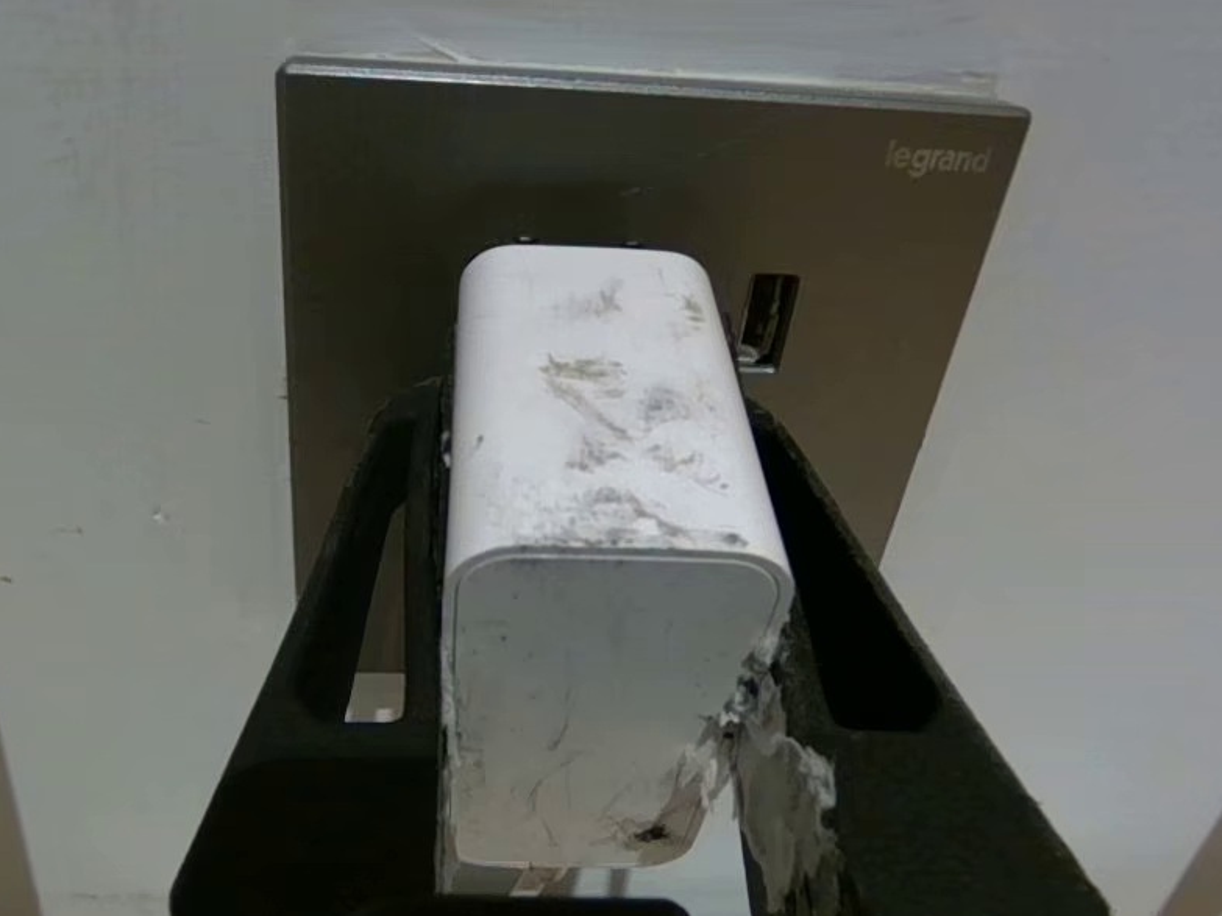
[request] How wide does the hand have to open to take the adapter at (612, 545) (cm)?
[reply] About 3 cm.
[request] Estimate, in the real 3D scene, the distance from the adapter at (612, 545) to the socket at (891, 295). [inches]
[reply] About 3 in, straight-line.
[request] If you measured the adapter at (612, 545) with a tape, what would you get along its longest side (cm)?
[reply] 7 cm end to end.
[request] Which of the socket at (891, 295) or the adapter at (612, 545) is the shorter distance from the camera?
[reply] It's the adapter.
